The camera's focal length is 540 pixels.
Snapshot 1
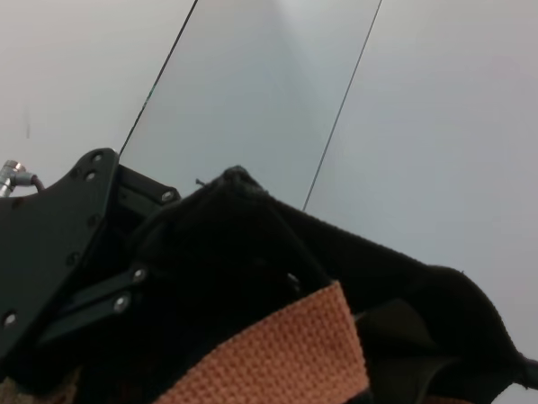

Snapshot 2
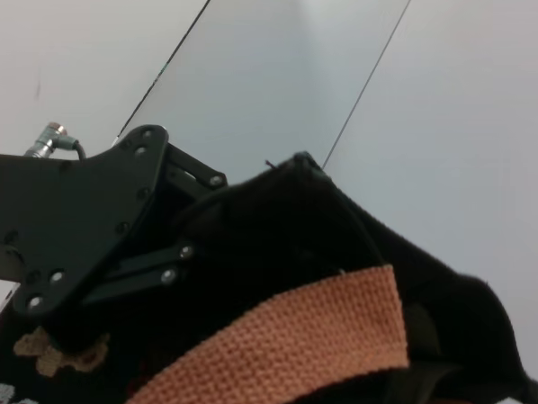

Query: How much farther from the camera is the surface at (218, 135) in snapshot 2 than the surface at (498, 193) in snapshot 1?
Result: 237 millimeters.
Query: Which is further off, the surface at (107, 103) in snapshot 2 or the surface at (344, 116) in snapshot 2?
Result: The surface at (107, 103) in snapshot 2.
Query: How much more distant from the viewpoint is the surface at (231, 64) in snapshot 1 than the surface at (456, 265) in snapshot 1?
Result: 320 millimeters.
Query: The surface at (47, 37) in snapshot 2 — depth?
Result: 787 millimeters.
